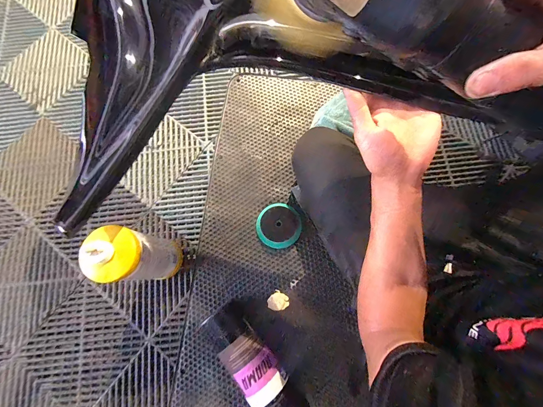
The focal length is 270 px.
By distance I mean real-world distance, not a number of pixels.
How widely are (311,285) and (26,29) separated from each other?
3.384 ft

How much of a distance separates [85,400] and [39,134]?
2.037 feet

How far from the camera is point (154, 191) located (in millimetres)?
630

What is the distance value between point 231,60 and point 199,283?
441mm

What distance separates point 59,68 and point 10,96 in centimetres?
13.9

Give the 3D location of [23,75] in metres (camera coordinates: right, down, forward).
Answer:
(-0.653, -0.338, 0.705)

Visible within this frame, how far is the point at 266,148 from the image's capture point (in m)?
0.64

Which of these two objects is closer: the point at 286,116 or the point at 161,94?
the point at 161,94

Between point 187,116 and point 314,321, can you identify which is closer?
point 314,321

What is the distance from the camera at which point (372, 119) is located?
0.31 metres

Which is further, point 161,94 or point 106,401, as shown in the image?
point 106,401

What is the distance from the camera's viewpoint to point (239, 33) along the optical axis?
0.28 m

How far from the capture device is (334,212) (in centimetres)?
55.8

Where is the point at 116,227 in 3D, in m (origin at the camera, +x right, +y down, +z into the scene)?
(-0.234, 0.036, 0.402)

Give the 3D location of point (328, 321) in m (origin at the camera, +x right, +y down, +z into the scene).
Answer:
(0.115, 0.235, 0.533)

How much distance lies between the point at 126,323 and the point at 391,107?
2.058 ft

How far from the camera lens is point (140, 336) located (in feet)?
1.81

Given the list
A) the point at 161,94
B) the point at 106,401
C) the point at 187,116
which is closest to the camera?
the point at 161,94

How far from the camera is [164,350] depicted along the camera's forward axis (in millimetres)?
543

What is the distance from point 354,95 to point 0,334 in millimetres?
809

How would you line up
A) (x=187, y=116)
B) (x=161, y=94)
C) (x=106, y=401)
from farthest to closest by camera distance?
1. (x=187, y=116)
2. (x=106, y=401)
3. (x=161, y=94)

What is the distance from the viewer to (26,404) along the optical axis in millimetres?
523

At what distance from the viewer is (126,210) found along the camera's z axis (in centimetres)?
62.2
